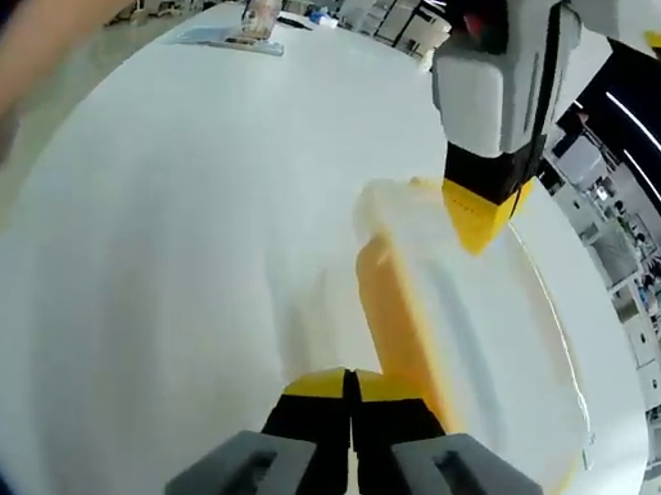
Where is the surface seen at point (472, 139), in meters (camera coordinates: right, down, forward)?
(0.038, -0.030, 0.062)

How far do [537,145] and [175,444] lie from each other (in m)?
0.207

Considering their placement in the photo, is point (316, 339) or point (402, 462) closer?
point (402, 462)

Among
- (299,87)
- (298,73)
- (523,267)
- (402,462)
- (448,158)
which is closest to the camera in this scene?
(402,462)

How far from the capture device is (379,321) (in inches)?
4.08

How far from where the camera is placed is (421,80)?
85.2cm

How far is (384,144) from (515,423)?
35.6 cm

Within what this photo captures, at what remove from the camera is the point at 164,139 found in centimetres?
20.4

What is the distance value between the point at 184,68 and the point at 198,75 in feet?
0.135

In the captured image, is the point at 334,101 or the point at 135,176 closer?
the point at 135,176

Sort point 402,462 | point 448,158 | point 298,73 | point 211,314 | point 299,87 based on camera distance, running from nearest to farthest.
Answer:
point 402,462 < point 448,158 < point 211,314 < point 299,87 < point 298,73

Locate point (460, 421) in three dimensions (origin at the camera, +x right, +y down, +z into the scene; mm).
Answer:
(89, 124, 146)

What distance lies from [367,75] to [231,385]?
0.685 meters

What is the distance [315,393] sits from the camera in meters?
0.081

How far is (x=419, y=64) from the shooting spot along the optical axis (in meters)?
1.207

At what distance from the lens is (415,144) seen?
1.259 feet

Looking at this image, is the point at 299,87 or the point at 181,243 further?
the point at 299,87

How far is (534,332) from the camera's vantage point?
0.232 metres

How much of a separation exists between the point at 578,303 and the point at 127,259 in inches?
24.25

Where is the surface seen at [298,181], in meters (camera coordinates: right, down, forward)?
(-0.028, -0.058, 0.231)

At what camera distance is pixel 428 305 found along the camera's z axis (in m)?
0.199

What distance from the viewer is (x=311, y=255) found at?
189mm

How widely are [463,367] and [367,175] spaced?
0.207 meters
